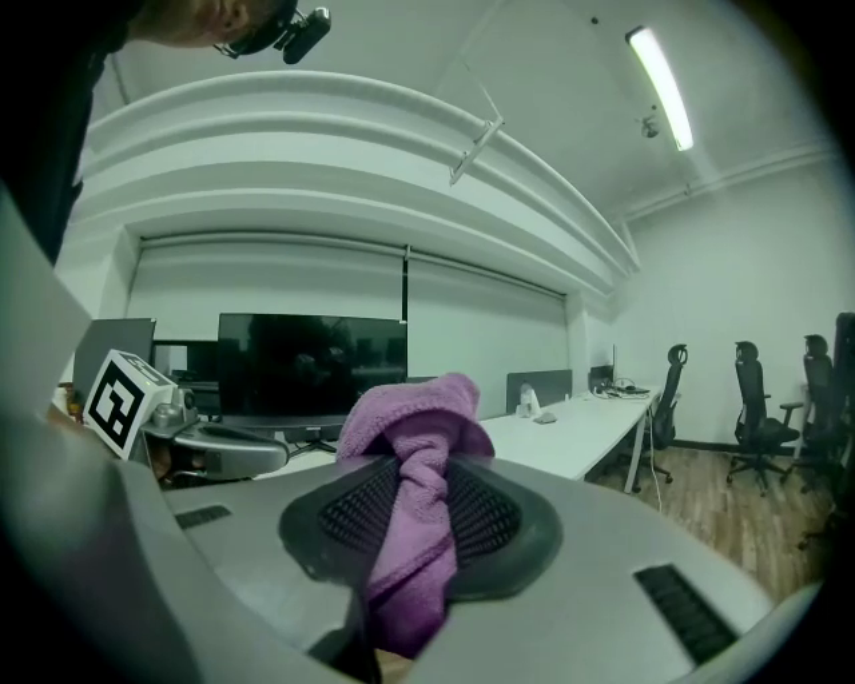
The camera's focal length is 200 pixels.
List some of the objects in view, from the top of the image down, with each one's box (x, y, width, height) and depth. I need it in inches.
1. black computer monitor: [218, 314, 189, 115], 21.0 in
2. black computer monitor: [588, 365, 28, 26], 67.1 in
3. black computer monitor: [506, 369, 67, 45], 49.8 in

